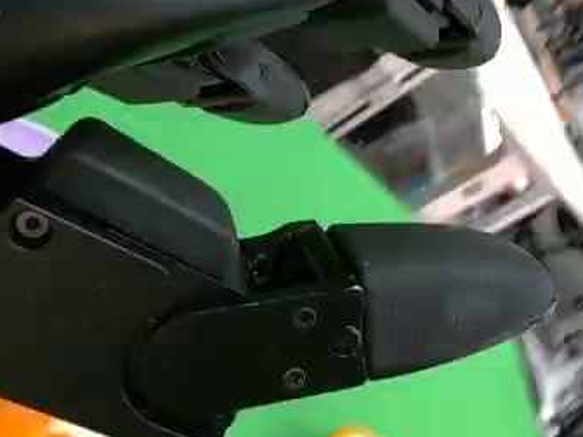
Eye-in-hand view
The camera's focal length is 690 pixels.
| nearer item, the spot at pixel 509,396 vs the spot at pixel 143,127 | the spot at pixel 143,127 |
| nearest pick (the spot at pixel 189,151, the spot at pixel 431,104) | the spot at pixel 189,151 |
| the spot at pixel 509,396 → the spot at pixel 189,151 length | 0.398 m |
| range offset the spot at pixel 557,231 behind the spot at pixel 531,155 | 2.259 m |
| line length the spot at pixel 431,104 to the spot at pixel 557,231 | 1.257 m |
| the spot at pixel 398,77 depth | 1.085 m |
